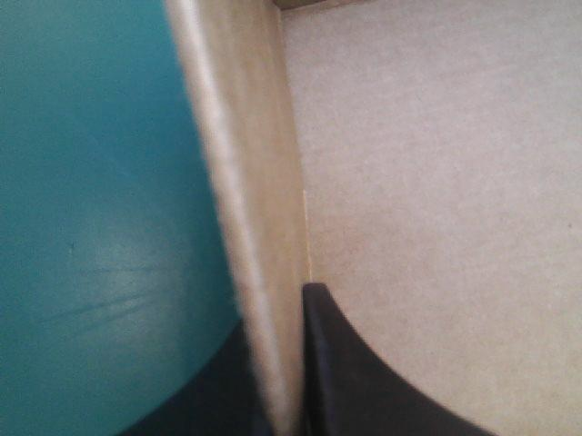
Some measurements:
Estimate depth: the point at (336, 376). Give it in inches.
Around 2.9 in.
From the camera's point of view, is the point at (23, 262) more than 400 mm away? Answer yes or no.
no
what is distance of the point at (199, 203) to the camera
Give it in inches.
The point at (199, 203) sits about 6.0 in away.
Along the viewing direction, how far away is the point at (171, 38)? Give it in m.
0.144 m or so.
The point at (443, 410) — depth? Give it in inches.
Its depth is about 2.5 in.
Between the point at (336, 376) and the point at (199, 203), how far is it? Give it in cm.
Roughly 9.1 cm.
